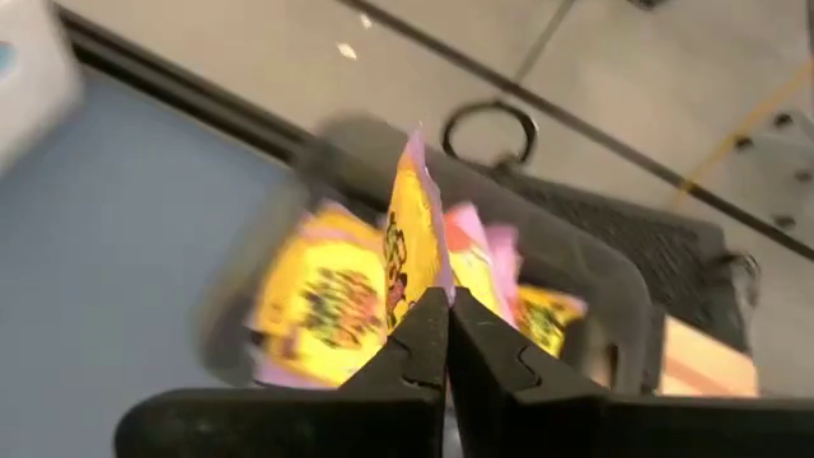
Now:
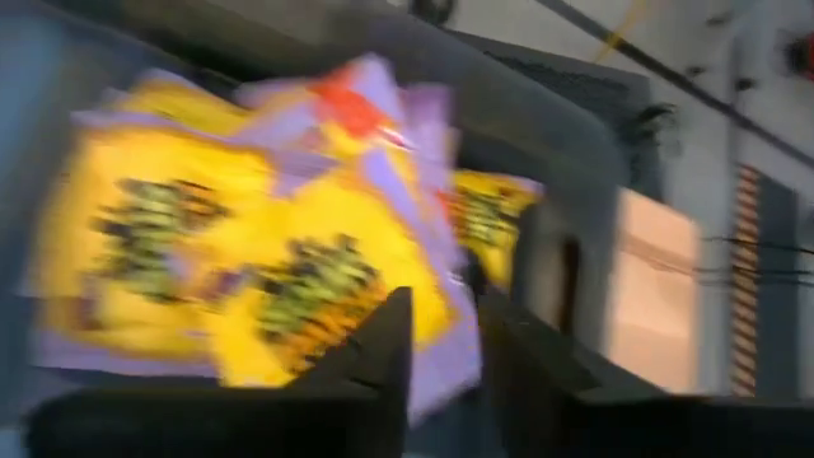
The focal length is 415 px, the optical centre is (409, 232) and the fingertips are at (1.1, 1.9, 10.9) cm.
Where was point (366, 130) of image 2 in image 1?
[463, 250]
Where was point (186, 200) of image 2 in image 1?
[353, 284]
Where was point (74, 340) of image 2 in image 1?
[278, 365]
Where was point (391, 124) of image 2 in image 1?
[478, 248]
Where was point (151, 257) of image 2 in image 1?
[330, 317]
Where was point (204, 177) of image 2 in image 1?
[365, 270]
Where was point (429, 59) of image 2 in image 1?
[502, 209]
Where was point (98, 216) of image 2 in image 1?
[305, 289]
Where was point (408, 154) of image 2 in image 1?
[488, 269]
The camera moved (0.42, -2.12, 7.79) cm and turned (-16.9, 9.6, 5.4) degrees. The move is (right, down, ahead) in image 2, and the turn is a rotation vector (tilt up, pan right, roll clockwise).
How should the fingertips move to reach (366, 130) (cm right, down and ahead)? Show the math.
Match in image 1: (463, 250)
Lens distortion: small
Without the rotation = (463, 250) rotated by (16.9, -9.6, -5.4) degrees = (389, 124)
Shift in x = 389 - 366 = 23 px
Pixels from centre = 389 - 409 = -20 px
Depth = (focal length · move right - pixels from centre · move ahead) / shift = (415 · 0.42 - (-20) · 7.79) / 23 = (174.3 - (-155.8)) / 23 = 330.1 / 23 = 14.4 cm
Right of the camera = (x - centre x) · depth / focal length = (366 - 409) · 14.4 / 415 = -1.5 cm
Down from the camera = (y - centre y) · depth / focal length = (130 - 232) · 14.4 / 415 = -3.5 cm
Offset = (right, down, depth) - fingertips = (-1.5, -3.5, 14.4) - (1.1, 1.9, 10.9) = (-2.6, -5.4, 3.5) cm
Is that point where the fingertips would close? no
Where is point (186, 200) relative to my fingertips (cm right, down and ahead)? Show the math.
Match in image 1: (353, 284)
Lens distortion: small
Without the rotation = (353, 284) rotated by (16.9, -9.6, -5.4) degrees = (279, 169)
Shift in x = 279 - 186 = 93 px
Pixels from centre = 279 - 409 = -130 px
Depth = (focal length · move right - pixels from centre · move ahead) / shift = (415 · 0.42 - (-130) · 7.79) / 93 = (174.3 - (-1012.7)) / 93 = 1187 / 93 = 12.8 cm
Right of the camera = (x - centre x) · depth / focal length = (186 - 409) · 12.8 / 415 = -6.9 cm
Down from the camera = (y - centre y) · depth / focal length = (200 - 232) · 12.8 / 415 = -1.0 cm
Offset = (right, down, depth) - fingertips = (-6.9, -1.0, 12.8) - (1.1, 1.9, 10.9) = (-8.0, -2.9, 1.9) cm
Is that point where the fingertips would close? no
